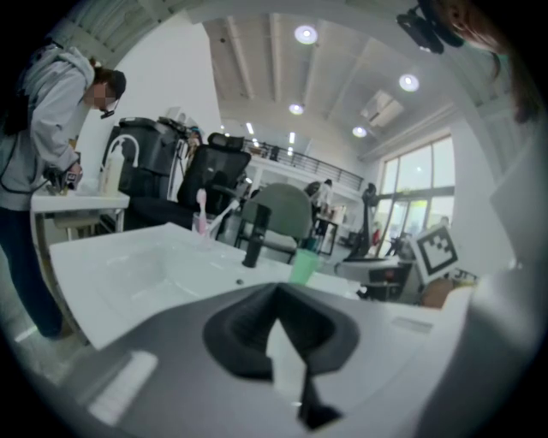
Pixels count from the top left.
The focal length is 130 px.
> depth from camera for point (234, 102)
(in meters) Leave out the unit.
4.64
> Estimate the distance between the camera and point (336, 188). (in meters) Leave out the unit.
5.41
> Compute the depth of point (262, 151) in camera coordinates. (in meters) Leave out the unit.
5.50
> Guess how far point (264, 230) is from the lens. (in meters) Leave out the unit.
0.34
> What is the direct line distance between point (262, 151) and point (325, 141) (meters)? Leave out the unit.
2.93
